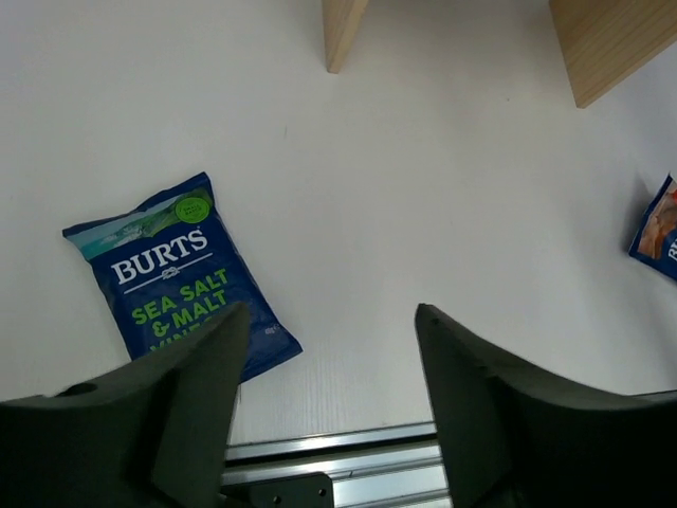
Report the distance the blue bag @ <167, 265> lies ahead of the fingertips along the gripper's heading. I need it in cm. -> Still 14.4 centimeters.
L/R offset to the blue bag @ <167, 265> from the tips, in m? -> Best guess: 0.149 meters left.
